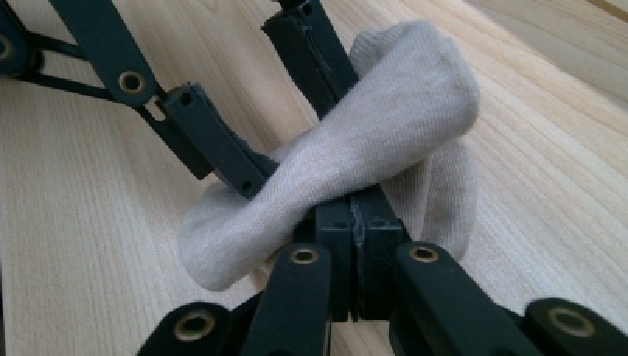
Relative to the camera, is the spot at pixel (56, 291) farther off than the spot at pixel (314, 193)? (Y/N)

Y

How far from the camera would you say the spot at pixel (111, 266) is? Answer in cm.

12.2 cm

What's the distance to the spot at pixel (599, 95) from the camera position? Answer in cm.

13.3 cm

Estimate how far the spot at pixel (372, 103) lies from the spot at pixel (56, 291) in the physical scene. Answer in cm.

12.8 cm

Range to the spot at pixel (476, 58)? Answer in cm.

14.9 cm

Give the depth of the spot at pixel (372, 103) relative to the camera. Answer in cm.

7.7 cm

